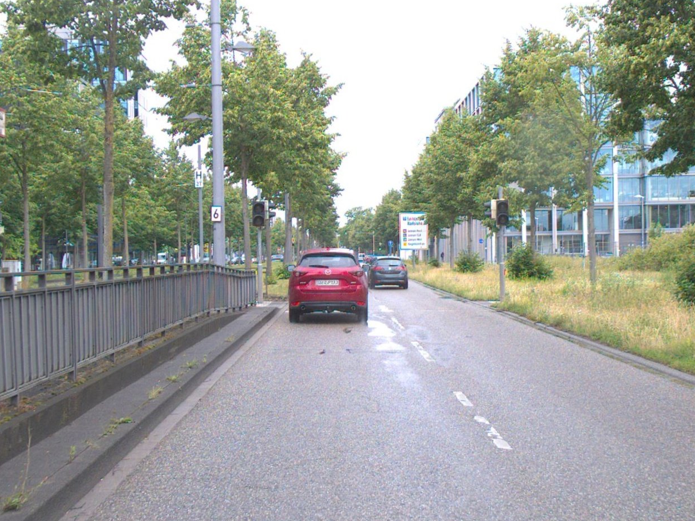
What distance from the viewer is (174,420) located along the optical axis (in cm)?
844

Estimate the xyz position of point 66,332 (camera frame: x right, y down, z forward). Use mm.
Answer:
(-2430, 593, 7866)

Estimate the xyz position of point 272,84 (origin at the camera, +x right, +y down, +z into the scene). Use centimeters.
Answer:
(-259, -582, 3144)

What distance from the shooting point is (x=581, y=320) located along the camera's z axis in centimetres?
1803

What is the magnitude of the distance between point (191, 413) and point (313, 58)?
24835 millimetres

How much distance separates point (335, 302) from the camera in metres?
19.8

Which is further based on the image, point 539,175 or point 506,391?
point 539,175

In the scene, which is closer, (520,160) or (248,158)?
(248,158)

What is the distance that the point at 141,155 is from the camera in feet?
196

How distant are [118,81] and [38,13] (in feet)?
4.36

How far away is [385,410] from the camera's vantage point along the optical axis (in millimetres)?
9001

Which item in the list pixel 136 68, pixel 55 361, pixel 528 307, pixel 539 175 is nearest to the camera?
pixel 55 361

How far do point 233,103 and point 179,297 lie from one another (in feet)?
54.9

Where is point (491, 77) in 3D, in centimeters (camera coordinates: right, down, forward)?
(675, -821, 4252)

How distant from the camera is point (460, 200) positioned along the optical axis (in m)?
62.5

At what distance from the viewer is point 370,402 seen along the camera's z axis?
9.44 metres

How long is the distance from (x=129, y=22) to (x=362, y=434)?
265 inches

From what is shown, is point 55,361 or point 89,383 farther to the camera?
point 89,383

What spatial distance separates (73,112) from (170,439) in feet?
123

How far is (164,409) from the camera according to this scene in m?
8.50

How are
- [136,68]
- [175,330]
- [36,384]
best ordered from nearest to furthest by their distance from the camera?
[36,384] → [136,68] → [175,330]

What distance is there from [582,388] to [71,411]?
5.98 m

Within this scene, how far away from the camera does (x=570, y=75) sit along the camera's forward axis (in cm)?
3311
